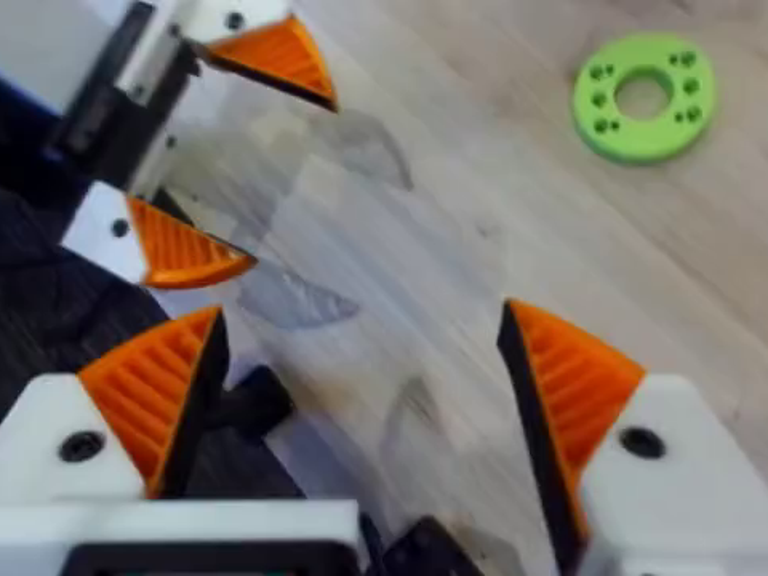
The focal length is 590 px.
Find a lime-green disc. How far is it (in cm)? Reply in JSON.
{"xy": [634, 141], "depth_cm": 39.9}
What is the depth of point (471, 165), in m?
0.451
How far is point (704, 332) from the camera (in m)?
0.392
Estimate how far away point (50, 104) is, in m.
0.304
